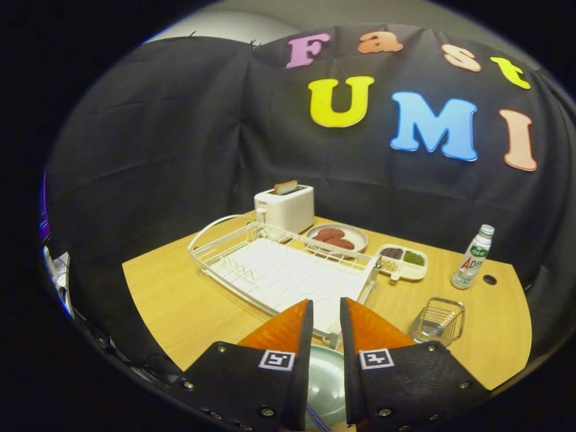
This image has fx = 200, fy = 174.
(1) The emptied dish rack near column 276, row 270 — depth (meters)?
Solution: 0.482
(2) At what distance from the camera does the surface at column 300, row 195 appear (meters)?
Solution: 0.649
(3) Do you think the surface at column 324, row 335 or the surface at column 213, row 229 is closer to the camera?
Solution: surface at column 324, row 335
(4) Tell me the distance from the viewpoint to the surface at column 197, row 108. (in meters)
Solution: 0.744
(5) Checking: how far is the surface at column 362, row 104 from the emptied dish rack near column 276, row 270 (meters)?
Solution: 0.774
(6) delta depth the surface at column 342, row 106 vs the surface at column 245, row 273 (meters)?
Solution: 0.219
